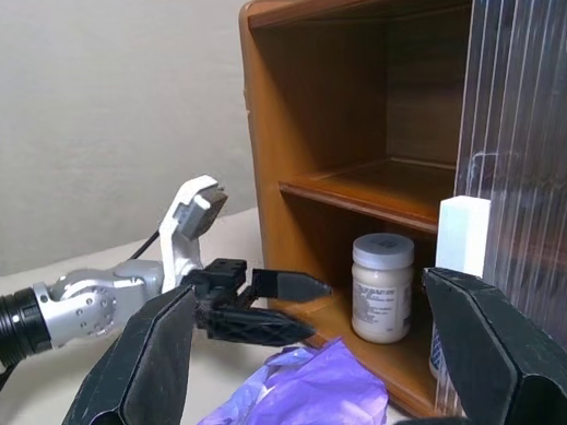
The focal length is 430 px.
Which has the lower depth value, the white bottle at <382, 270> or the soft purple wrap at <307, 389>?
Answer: soft purple wrap
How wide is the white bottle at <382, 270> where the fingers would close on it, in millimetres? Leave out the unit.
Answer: 54
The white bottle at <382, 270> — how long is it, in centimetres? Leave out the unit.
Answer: 10.6
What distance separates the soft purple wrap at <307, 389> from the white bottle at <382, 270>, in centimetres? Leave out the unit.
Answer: 16.0
